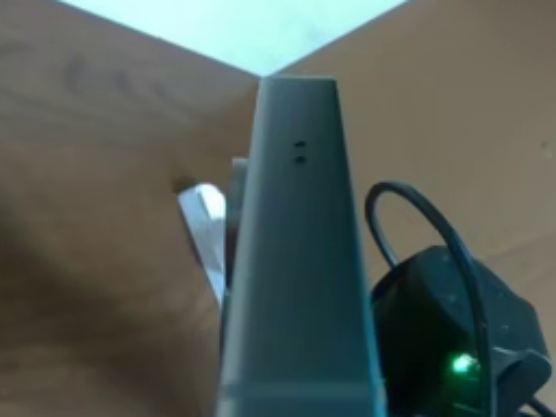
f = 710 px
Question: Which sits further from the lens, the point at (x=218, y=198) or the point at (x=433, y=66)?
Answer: Farther: the point at (x=433, y=66)

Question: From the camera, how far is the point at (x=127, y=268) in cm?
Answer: 62.6 centimetres, roughly.

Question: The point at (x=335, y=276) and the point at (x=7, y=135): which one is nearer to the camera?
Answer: The point at (x=335, y=276) is closer to the camera.

